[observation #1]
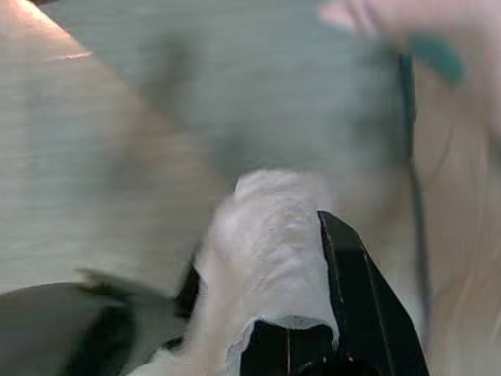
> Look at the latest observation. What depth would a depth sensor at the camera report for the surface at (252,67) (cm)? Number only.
79.7
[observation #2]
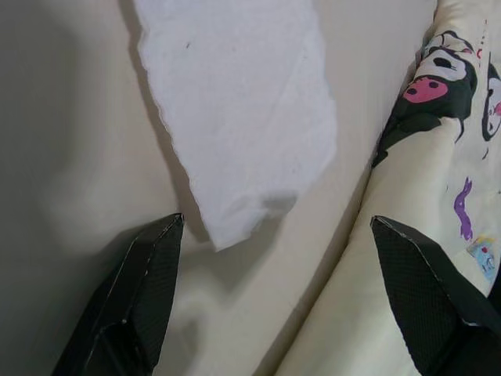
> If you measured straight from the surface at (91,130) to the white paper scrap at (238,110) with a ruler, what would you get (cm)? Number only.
4.7
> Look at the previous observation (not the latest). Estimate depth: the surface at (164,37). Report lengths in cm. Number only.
83.9
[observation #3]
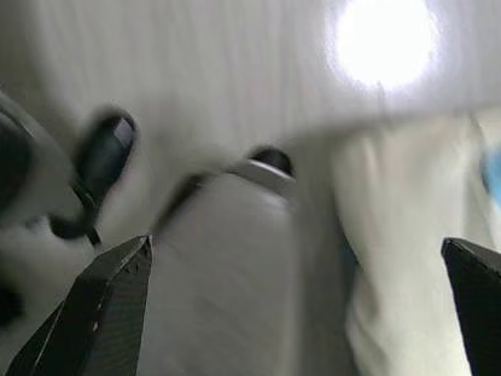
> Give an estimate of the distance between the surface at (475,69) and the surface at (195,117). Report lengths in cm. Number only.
35.7
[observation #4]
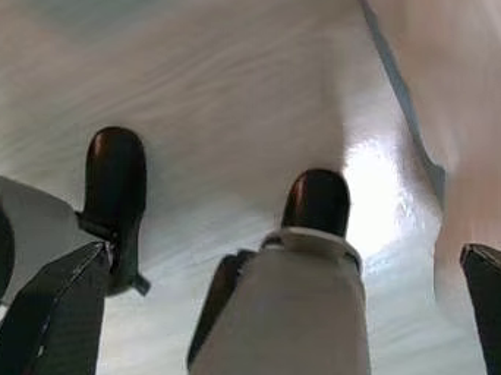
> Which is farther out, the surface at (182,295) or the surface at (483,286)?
surface at (182,295)
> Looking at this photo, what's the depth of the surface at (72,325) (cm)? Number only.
9.1
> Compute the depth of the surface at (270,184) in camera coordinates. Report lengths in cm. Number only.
61.2
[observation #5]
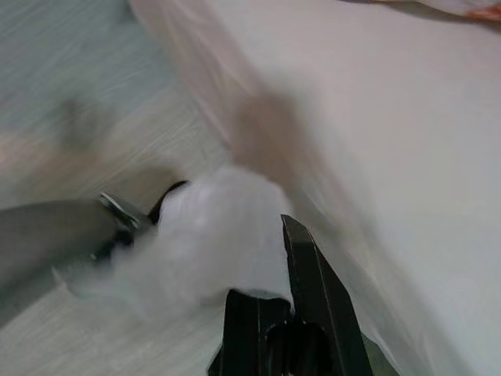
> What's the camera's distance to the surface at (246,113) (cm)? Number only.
26.6
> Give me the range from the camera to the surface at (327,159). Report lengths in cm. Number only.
22.9
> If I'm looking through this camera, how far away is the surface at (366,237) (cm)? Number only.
23.2
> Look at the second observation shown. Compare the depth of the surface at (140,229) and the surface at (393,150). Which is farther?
surface at (393,150)
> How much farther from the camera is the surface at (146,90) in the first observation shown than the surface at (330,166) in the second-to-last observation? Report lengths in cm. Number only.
23.6
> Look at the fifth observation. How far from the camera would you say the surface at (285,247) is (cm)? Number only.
8.0
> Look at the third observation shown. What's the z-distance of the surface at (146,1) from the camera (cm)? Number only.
61.4
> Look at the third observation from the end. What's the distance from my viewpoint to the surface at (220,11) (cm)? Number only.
60.7
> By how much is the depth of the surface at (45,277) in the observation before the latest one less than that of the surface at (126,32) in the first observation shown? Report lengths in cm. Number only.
76.1
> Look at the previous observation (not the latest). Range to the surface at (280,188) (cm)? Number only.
61.2
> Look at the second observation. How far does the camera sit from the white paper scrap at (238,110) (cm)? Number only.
10.8
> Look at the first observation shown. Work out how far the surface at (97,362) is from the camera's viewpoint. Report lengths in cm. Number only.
35.2
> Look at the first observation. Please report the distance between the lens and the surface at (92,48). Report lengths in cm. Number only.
86.5
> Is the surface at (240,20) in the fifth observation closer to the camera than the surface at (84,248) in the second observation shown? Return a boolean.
False
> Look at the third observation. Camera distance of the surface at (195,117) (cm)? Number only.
63.9
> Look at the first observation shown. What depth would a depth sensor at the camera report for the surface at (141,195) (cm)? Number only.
81.8
